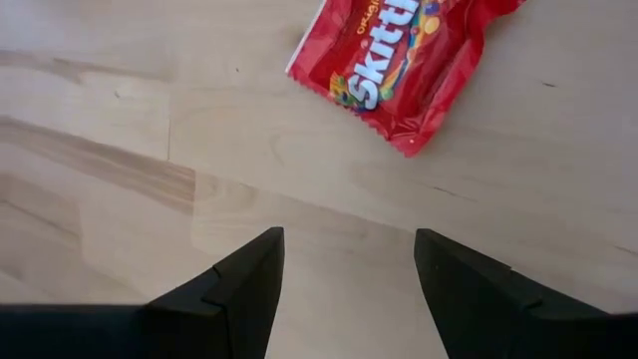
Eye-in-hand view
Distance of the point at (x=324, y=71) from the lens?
136 mm
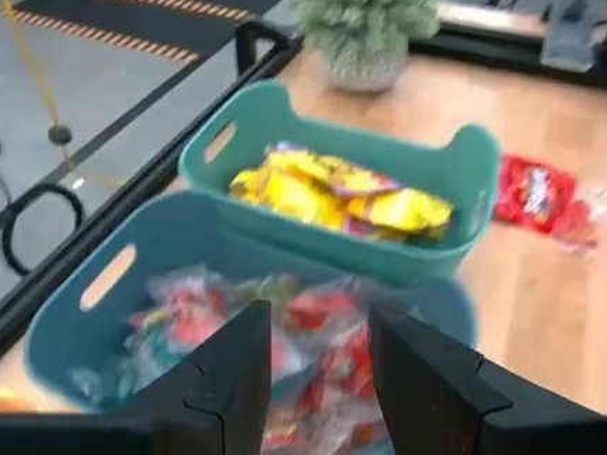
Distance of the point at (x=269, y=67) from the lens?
529 mm
